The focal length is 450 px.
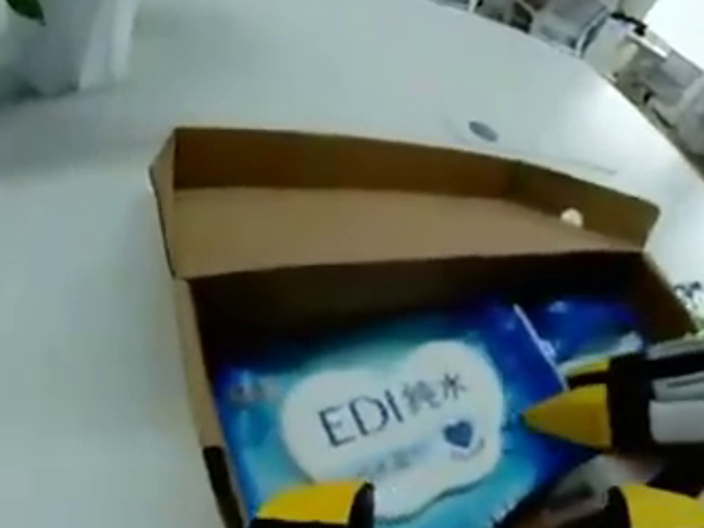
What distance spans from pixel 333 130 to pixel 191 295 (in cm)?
28.8

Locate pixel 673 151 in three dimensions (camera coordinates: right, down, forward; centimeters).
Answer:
(71.8, -27.2, 80.6)

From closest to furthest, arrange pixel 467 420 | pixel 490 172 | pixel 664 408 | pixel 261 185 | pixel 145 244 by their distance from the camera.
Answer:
pixel 664 408 < pixel 467 420 < pixel 145 244 < pixel 261 185 < pixel 490 172

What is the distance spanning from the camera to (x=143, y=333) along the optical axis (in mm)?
233

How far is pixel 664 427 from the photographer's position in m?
0.15

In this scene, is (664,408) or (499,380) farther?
(499,380)

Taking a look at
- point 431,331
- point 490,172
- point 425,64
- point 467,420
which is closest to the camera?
point 467,420

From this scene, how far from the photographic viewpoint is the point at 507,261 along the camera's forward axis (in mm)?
224

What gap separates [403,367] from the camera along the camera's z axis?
0.687ft

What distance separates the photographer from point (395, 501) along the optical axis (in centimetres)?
16.8

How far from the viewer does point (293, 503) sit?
0.09m

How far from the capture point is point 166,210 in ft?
0.50

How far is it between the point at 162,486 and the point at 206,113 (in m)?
0.30

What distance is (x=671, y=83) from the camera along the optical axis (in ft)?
11.40

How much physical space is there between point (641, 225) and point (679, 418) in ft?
0.59

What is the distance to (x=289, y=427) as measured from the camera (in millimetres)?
182

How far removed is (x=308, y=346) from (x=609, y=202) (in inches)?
10.05

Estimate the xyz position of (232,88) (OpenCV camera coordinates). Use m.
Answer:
(-0.129, -0.169, 0.412)

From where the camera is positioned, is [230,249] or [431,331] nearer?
[230,249]

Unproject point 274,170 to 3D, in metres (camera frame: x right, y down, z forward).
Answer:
(-0.057, -0.064, 0.308)

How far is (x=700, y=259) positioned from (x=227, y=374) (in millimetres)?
623

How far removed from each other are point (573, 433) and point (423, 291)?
0.332ft
